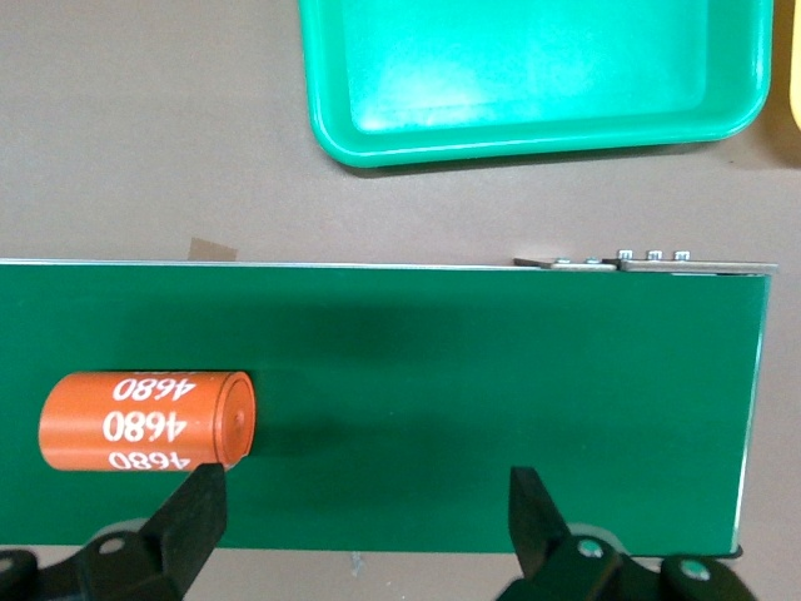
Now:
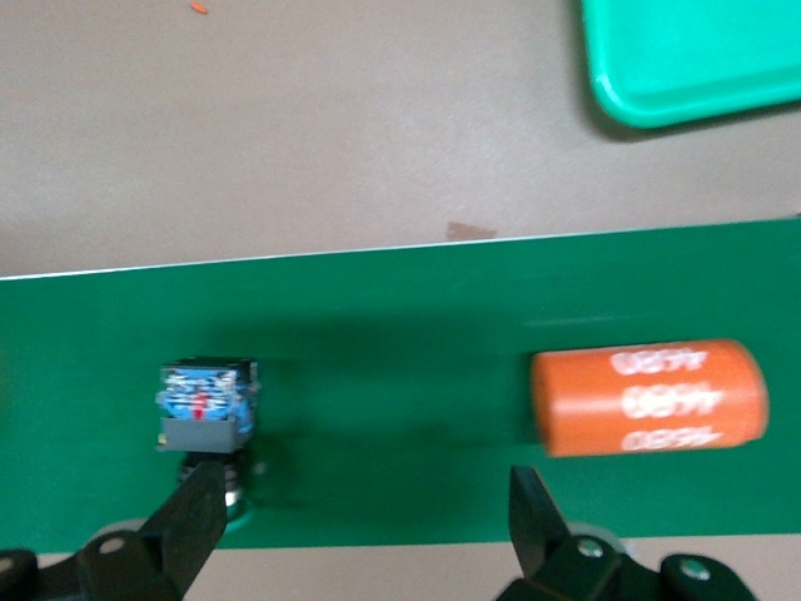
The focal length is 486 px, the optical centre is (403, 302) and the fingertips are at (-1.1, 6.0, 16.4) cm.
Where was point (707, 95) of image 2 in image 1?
[419, 143]
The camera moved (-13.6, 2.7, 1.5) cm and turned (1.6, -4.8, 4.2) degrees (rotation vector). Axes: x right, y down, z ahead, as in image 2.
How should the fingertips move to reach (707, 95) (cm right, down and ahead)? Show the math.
Match in image 1: (419, 143)
Lens distortion: small
Without the rotation = (419, 143) rotated by (-1.6, 4.8, -4.2) degrees = (448, 155)
Shift in x = 448 - 707 = -259 px
Pixels from centre = 448 - 403 = 45 px
Depth = (focal length × move right - pixels from centre × move ahead) / shift = (486 × (-13.6) - 45 × 1.5) / (-259) = (-6609.6 - 67.5) / (-259) = -6677.1 / (-259) = 25.8 cm
Right of the camera ≈ 16.4 cm
Down from the camera ≈ -11.1 cm
From the fingertips = (right, down, depth) - fingertips = (16.4, -11.1, 25.8) - (-1.1, 6.0, 16.4) = (17.5, -17.1, 9.4) cm
Would closing now pinch that exact spot? no
